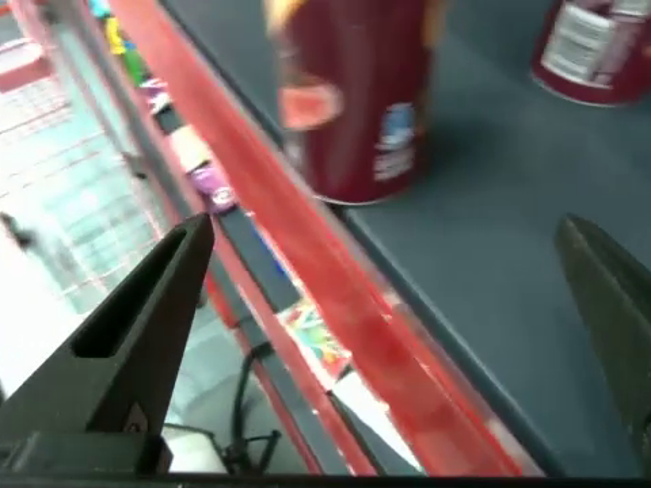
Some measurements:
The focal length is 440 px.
depth reading for pixel (487, 297): 0.169 m
depth reading for pixel (587, 143): 0.216 m
depth reading for pixel (615, 195): 0.198 m
